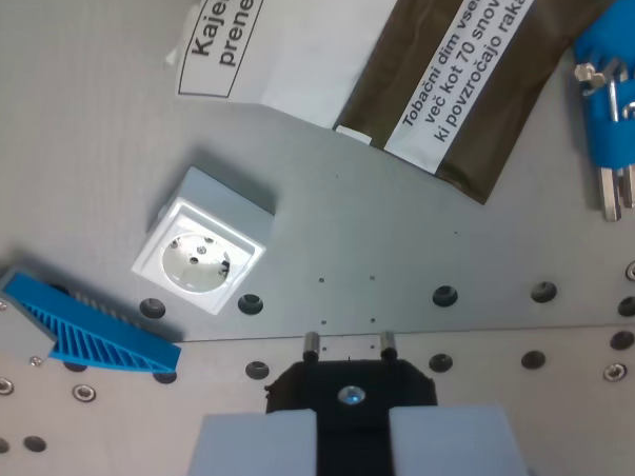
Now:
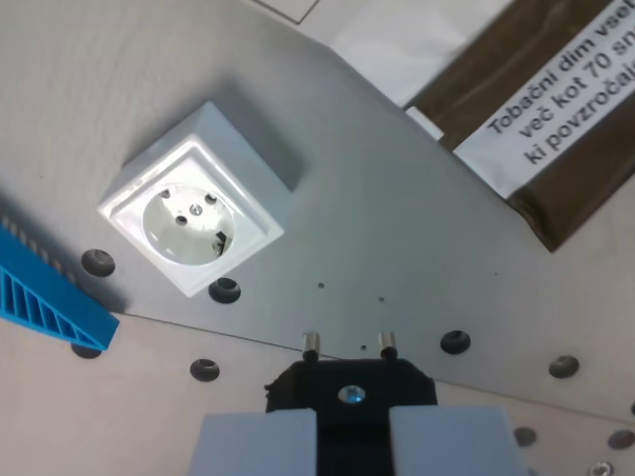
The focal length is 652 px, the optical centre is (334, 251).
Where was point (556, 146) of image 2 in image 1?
[454, 123]
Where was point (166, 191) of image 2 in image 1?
[174, 242]
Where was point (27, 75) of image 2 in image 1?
[61, 187]
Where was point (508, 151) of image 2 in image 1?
[422, 137]
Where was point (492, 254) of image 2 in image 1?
[446, 218]
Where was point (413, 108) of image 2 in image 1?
[340, 127]
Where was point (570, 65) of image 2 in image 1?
[446, 58]
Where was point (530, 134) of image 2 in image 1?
[433, 119]
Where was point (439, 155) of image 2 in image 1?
[376, 154]
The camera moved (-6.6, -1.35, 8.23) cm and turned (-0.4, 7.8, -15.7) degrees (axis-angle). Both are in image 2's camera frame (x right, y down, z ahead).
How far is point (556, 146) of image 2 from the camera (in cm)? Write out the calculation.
Same point in image 1: (454, 123)
Lens distortion: small
Without the rotation = (454, 123) rotated by (0.4, -7.8, 15.7) degrees = (395, 145)
Disparity in x = 395 - 556 = -161 px
Pixels from centre = 395 - 334 = 61 px
Depth = (focal length * move right - pixels from centre * move ahead) / disparity = (652 * (-6.6) - 61 * 8.23) / (-161) = (-4303.2 - 502.03) / (-161) = -4805.23 / (-161) = 29.8 cm
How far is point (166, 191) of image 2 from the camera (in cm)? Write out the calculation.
Same point in image 1: (174, 242)
Lens distortion: small
Without the rotation = (174, 242) rotated by (0.4, -7.8, 15.7) degrees = (87, 180)
Disparity in x = 87 - 166 = -79 px
Pixels from centre = 87 - 334 = -247 px
Depth = (focal length * move right - pixels from centre * move ahead) / disparity = (652 * (-6.6) - (-247) * 8.23) / (-79) = (-4303.2 - (-2032.81)) / (-79) = -2270.39 / (-79) = 28.7 cm
